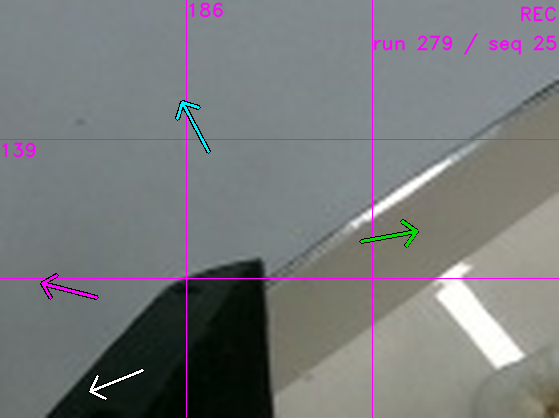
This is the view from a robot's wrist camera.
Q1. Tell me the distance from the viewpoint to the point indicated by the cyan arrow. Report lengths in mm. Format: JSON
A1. {"result_mm": 186}

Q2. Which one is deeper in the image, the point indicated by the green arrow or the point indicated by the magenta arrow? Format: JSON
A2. {"result": "point indicated by the magenta arrow"}

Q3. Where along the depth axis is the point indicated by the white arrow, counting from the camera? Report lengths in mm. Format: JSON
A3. {"result_mm": 72}

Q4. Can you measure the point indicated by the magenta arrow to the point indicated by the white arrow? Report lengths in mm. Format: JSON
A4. {"result_mm": 104}

